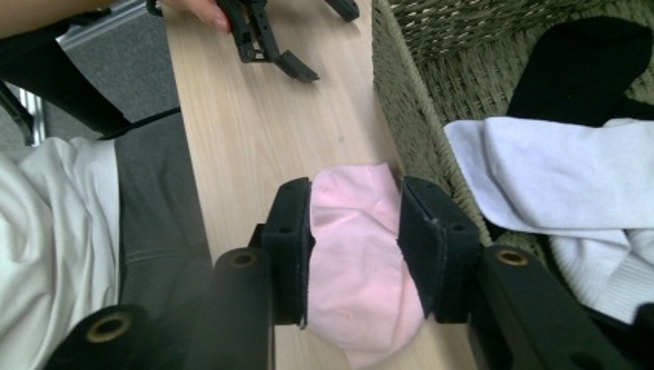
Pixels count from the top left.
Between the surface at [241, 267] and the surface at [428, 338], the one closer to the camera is the surface at [241, 267].
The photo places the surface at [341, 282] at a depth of 10.8 inches.
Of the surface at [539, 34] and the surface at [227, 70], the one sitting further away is the surface at [227, 70].
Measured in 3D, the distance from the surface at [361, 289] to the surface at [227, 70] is 10.3 inches.
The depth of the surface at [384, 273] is 10.5 inches.
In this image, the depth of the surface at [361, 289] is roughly 10.6 inches.
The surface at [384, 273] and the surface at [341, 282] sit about 1.4 inches from each other.
